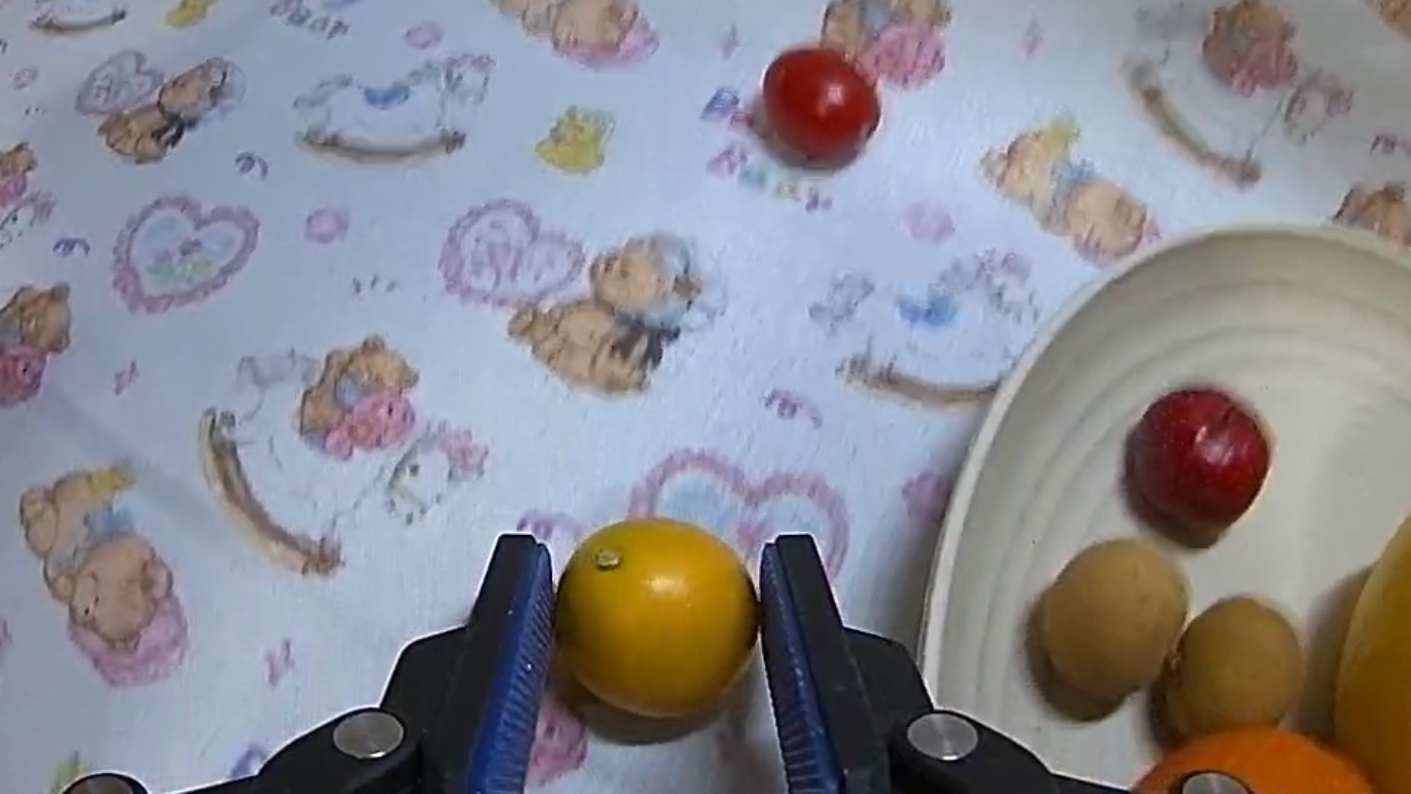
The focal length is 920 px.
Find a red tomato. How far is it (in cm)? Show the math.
Position in the image: (820, 97)
Endpoints: (770, 67), (865, 141)
Apparent size = √((865 − 770)² + (141 − 67)²) = 120 px
Real size ≈ 2.6 cm
Depth = focal length × real size ÷ apparent size = 920 × 2.6 ÷ 120 = 19.9 cm
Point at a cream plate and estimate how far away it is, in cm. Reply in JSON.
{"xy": [1374, 373], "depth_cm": 15.7}
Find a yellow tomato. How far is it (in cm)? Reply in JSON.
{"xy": [655, 614], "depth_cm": 11.1}
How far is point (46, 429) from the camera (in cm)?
15.4
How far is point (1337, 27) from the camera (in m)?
0.149
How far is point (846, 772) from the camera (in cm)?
7.1
